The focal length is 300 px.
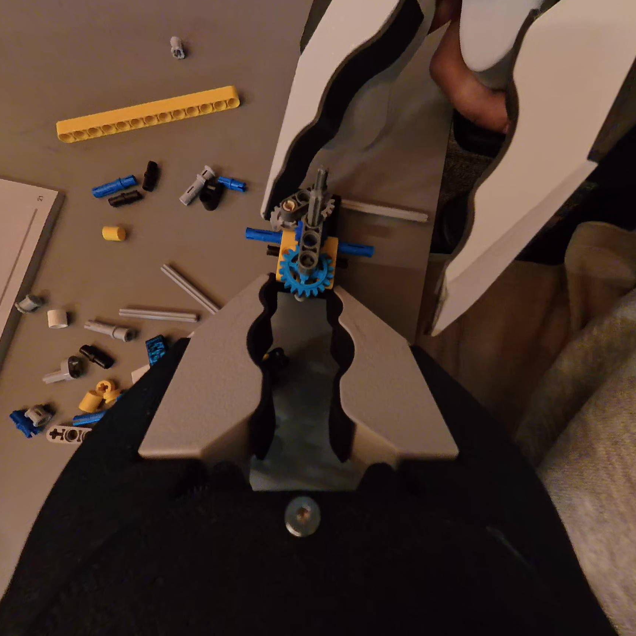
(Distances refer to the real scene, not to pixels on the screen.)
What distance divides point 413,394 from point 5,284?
20.2cm

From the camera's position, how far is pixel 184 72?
0.570 ft

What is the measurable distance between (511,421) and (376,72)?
0.197 metres

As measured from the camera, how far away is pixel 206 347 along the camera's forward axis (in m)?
0.091

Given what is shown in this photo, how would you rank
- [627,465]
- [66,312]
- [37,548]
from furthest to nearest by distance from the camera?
[66,312] > [627,465] > [37,548]

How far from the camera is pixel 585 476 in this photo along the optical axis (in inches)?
3.84

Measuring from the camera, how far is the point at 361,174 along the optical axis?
0.168 meters

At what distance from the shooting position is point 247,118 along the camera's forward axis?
17.1 cm

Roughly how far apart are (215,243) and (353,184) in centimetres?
8.3

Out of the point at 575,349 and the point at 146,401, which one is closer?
the point at 146,401

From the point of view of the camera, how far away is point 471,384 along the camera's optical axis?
19.3 centimetres

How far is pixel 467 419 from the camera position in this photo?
0.073 metres

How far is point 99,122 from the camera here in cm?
16.0

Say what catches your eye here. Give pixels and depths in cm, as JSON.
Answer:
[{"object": "little gear assembly", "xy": [308, 253], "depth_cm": 11.3}, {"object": "long beam", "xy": [148, 114], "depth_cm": 16.1}, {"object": "dull grey-brown table", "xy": [67, 13], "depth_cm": 17.7}]

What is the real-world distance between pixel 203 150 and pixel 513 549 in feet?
0.665

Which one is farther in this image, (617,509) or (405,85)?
(405,85)

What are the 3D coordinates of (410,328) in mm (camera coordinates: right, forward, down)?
(47, 156, 5)

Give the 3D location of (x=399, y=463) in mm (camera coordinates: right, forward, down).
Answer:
(17, 64, 31)
